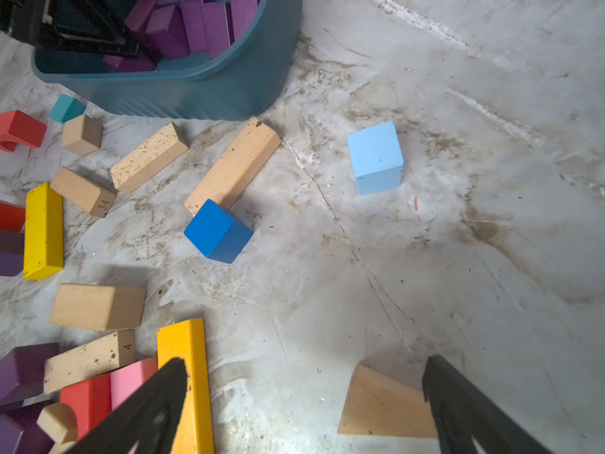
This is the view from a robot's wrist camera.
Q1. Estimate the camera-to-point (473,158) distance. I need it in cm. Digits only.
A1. 16

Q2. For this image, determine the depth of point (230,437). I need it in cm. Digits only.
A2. 17

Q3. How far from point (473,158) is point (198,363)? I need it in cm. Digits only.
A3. 22

